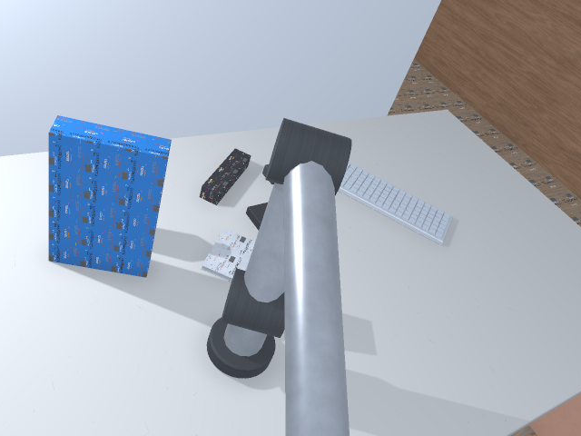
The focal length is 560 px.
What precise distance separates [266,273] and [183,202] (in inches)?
18.87

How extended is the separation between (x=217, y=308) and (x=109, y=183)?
33.1cm

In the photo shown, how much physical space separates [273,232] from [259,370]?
29.1 centimetres

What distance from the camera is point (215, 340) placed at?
3.318 feet

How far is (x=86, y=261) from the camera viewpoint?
1075 mm

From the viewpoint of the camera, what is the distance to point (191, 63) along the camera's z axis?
5.364 ft

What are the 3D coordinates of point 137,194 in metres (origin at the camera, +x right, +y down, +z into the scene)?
(-0.265, -0.040, 0.966)

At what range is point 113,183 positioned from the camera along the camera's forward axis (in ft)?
3.111

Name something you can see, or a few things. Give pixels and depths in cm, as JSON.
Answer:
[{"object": "box", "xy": [103, 195], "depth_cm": 96.5}, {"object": "keyboard", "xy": [396, 203], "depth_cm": 150.5}]

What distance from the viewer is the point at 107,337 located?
0.991 metres

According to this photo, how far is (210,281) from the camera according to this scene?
1.153 m

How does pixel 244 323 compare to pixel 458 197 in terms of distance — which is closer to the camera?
pixel 244 323

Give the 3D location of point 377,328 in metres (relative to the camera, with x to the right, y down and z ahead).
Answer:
(0.182, 0.232, 1.191)

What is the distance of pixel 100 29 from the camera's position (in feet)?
4.655

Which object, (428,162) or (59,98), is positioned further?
(428,162)

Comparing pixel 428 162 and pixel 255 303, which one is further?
pixel 428 162

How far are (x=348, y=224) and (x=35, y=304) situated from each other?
744 millimetres

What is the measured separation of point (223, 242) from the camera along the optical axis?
4.027 feet
